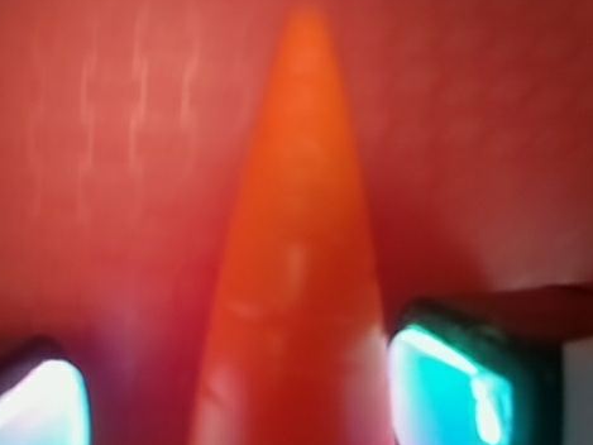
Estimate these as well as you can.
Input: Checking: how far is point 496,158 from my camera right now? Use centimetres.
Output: 8.8
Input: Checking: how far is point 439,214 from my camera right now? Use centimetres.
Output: 8.5
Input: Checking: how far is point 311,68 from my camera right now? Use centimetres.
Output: 8.3
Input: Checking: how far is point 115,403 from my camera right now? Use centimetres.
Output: 8.3
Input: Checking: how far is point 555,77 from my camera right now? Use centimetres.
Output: 8.9
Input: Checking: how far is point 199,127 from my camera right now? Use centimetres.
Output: 8.2
